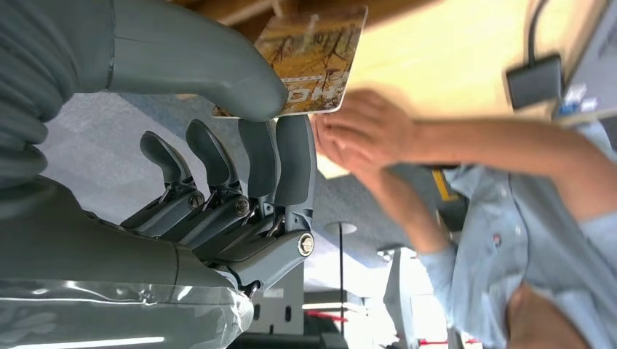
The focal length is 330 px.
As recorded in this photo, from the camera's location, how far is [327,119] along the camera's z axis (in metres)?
0.347

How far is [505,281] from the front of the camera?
44.4 centimetres

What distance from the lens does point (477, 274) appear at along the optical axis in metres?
0.468
